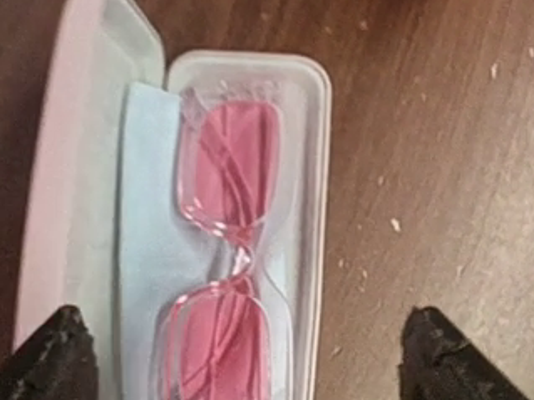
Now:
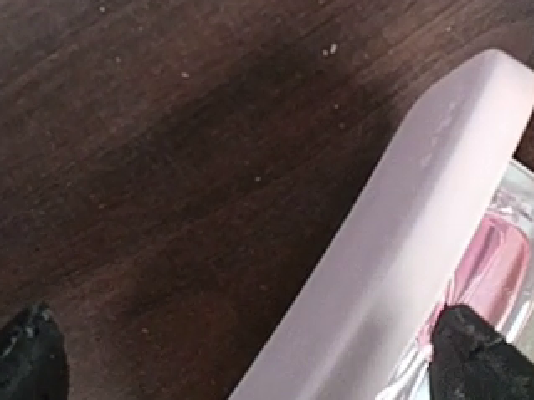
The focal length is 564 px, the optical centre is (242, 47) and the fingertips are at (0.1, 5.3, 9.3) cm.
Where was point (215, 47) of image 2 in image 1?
[6, 95]
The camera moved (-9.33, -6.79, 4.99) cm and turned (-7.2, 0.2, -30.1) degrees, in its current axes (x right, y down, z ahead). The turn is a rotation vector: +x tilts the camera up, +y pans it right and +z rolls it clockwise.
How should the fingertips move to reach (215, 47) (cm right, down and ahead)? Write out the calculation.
Match in image 1: (6, 95)
Lens distortion: too large to triangulate
Depth ≈ 20.2 cm
Right of the camera = (x − centre x) × depth / focal length = (215 − 242) × 20.2 / 564 = -1.0 cm
Down from the camera = (y − centre y) × depth / focal length = (47 − 47) × 20.2 / 564 = 0.0 cm
From the fingertips = (right, down, depth) − fingertips = (-1.0, 0.0, 20.2) − (0.1, 5.3, 9.3) = (-1.1, -5.3, 10.9) cm
Between the fingers? no
